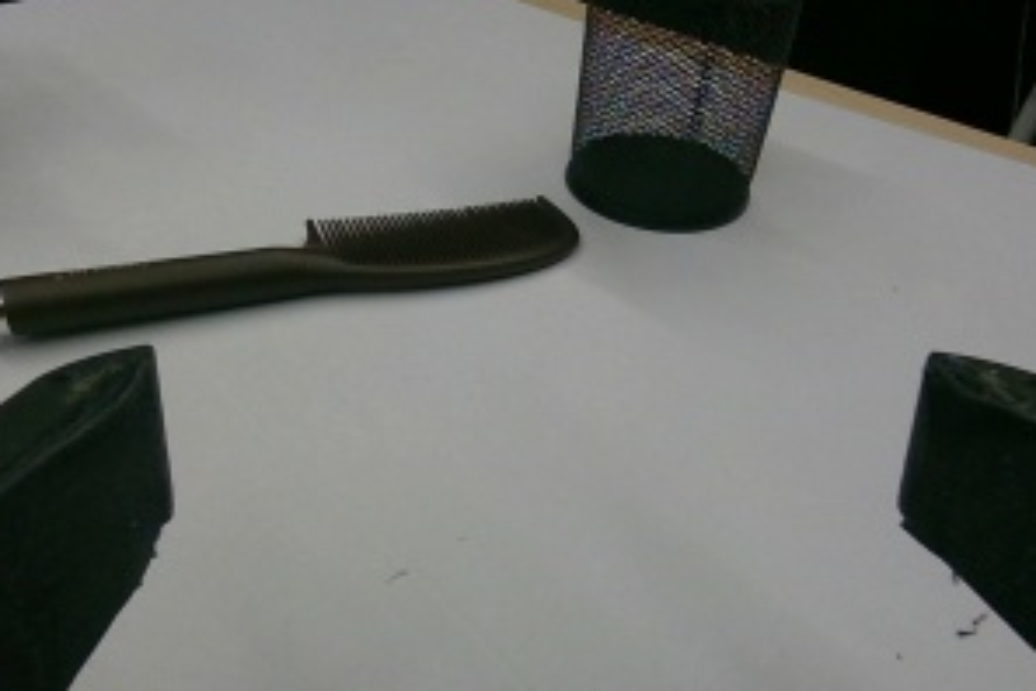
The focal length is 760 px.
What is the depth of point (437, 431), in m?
0.228
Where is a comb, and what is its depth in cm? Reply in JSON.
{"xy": [416, 249], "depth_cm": 29.1}
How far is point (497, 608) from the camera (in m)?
0.183
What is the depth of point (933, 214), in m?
0.338
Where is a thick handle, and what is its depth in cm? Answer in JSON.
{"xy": [61, 301], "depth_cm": 24.3}
